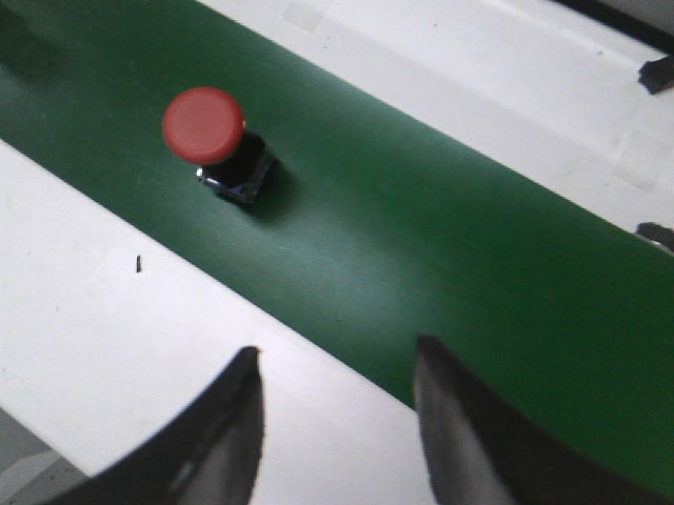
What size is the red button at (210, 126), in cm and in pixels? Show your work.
Actual size ~ 3.6 cm
Endpoints: (163, 126), (243, 126)
Size in pixels = 243 - 163 = 80 px
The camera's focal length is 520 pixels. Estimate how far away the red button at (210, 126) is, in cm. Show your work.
Depth = focal length * actual size / size in pixels = 520 * 3.6 / 80 = 23.4 cm
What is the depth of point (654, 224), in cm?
32.0
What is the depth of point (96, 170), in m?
0.320
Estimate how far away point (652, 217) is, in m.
0.358
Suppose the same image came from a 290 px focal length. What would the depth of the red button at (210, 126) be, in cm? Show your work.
Depth = focal length * actual size / size in pixels = 290 * 3.6 / 80 = 13.1 cm
